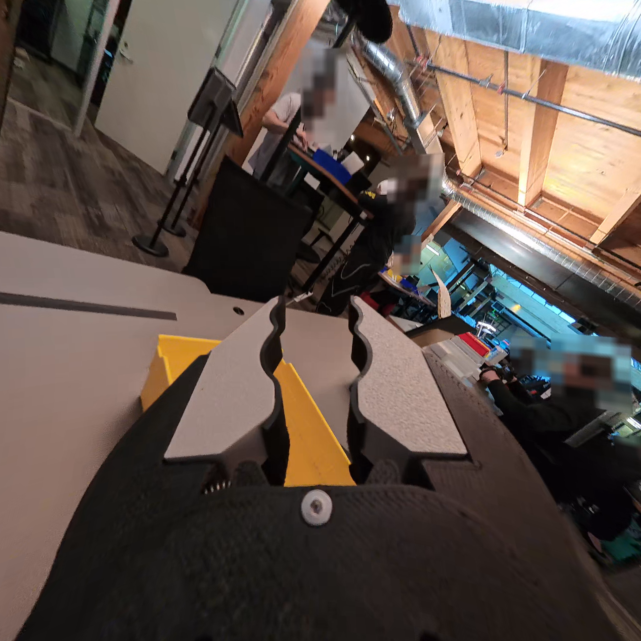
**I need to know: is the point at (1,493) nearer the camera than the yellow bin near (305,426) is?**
Yes

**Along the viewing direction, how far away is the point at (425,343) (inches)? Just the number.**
37.2

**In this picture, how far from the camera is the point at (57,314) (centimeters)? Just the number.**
38.5

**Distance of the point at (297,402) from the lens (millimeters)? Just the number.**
442

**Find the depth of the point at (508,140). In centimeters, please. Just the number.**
420.8

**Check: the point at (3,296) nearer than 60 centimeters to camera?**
Yes

